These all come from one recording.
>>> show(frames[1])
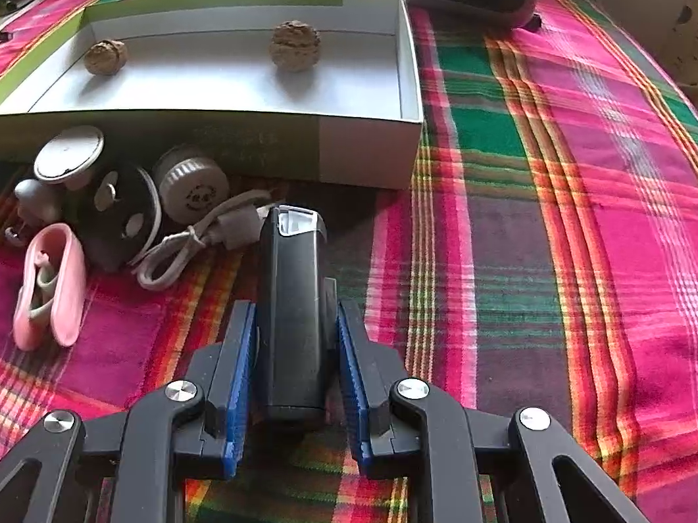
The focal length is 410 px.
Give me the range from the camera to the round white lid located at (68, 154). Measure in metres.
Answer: 0.149
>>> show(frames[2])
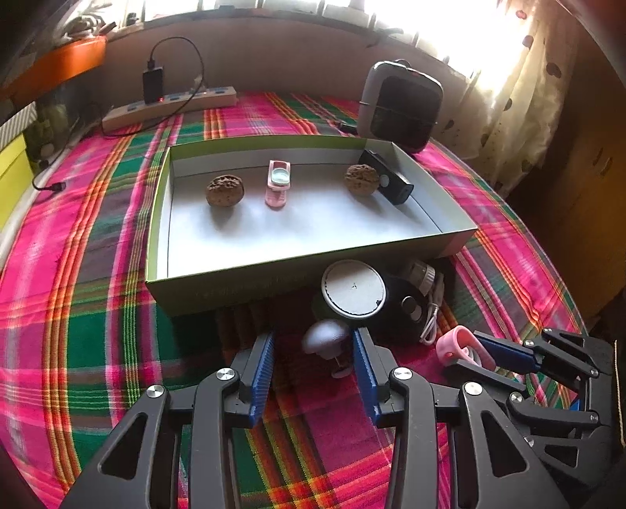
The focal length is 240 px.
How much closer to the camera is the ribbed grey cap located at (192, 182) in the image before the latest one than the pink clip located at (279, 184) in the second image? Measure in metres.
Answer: 0.029
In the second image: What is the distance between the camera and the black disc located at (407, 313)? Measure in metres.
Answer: 0.125
